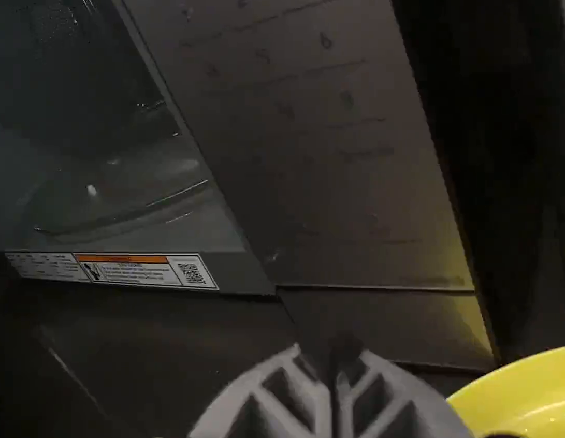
[request] So how far away from us is point (x=416, y=198) in this picture in centimetres? Just the number.
[reply] 14.9
[request] What's the distance from my viewpoint to point (x=209, y=201) in centimetres? Just the number.
[reply] 32.7
[request] How far away from the viewer does point (x=52, y=209) sit in centimetres? Just the number.
[reply] 43.8
